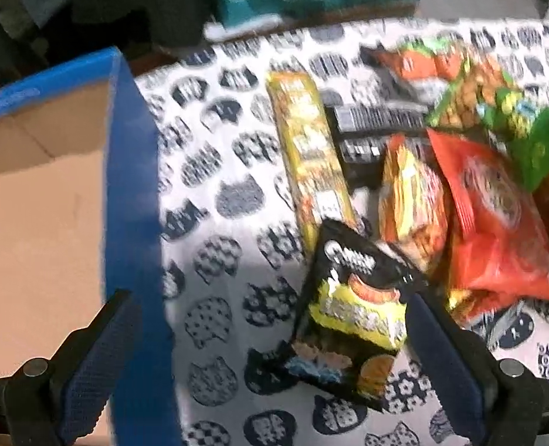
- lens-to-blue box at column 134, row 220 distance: 233 mm.
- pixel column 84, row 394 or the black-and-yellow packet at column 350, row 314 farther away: The black-and-yellow packet at column 350, row 314.
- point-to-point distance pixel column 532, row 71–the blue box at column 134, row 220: 487 mm.
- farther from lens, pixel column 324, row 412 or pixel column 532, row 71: Pixel column 532, row 71.
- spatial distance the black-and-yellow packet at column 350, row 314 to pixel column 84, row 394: 168 mm.
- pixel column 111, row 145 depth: 203 mm.
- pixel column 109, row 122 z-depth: 205 mm.
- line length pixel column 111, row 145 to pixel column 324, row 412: 226 mm.
